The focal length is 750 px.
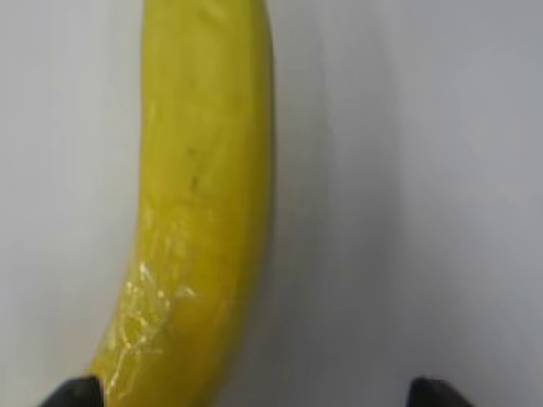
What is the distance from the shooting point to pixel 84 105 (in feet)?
0.710

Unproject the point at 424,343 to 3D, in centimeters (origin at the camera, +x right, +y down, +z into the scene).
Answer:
(4.7, 4.3, 23.0)

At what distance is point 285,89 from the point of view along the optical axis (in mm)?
220

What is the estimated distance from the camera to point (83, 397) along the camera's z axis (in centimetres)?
10.5

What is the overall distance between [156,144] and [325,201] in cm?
5.7

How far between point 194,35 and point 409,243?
3.54 inches

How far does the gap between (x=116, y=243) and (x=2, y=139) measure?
44 millimetres

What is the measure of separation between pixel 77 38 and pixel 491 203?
13.1 centimetres

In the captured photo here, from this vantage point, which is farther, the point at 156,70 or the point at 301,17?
the point at 301,17

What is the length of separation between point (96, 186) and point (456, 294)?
11.3 cm

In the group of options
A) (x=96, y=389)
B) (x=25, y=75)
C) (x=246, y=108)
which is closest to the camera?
(x=96, y=389)

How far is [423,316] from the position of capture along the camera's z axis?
230 millimetres

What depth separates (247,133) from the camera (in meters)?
0.191

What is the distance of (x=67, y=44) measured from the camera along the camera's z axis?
215 millimetres

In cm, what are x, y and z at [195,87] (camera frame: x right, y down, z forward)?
(-1.9, -2.9, 18.8)

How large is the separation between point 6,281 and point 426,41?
0.141 metres

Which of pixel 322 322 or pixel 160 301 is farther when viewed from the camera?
pixel 322 322

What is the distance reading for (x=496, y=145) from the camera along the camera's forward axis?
8.90 inches

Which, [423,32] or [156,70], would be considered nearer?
[156,70]

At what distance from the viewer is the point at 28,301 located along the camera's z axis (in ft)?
0.722

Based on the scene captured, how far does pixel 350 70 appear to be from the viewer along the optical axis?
0.221m

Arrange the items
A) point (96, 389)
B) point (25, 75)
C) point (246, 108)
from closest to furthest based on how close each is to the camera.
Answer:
point (96, 389), point (246, 108), point (25, 75)

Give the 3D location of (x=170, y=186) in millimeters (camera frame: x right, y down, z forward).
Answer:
(-26, -4, 192)
